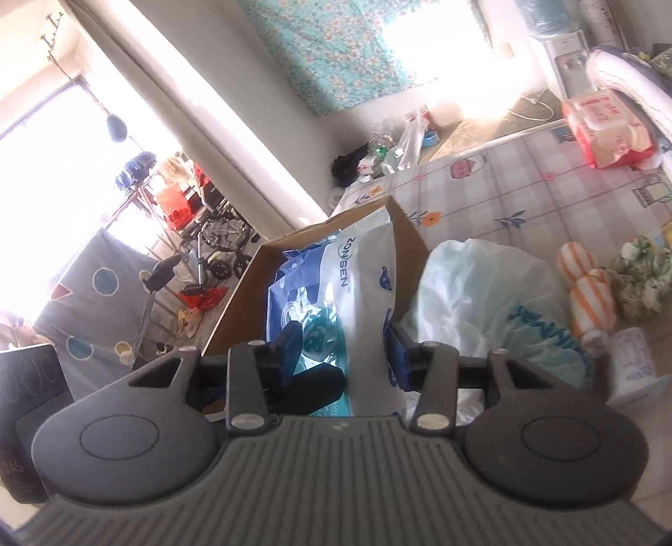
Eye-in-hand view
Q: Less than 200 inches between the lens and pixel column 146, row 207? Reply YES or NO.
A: YES
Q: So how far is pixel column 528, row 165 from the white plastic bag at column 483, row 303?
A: 13.6 inches
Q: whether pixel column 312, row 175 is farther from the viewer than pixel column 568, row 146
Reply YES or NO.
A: YES
